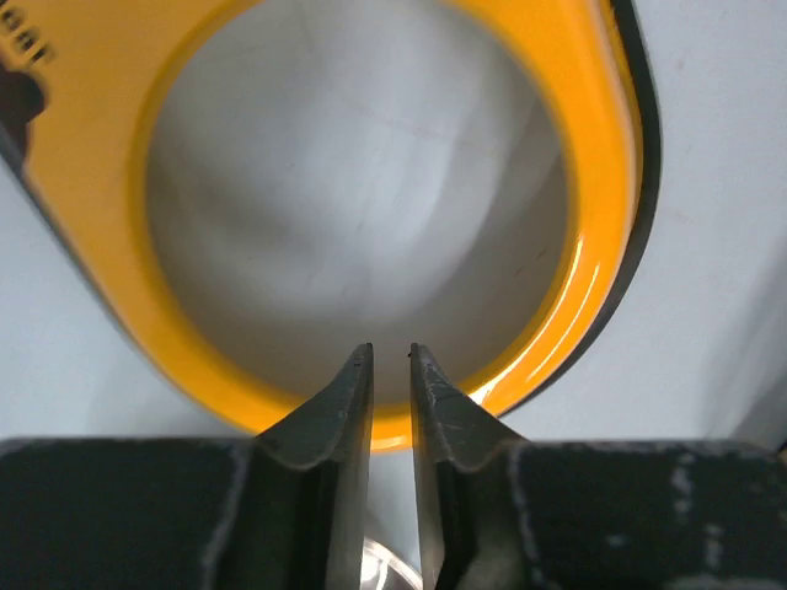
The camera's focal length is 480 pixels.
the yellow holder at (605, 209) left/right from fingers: Right: 66 mm.
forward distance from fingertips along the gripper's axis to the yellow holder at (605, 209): 29 mm.
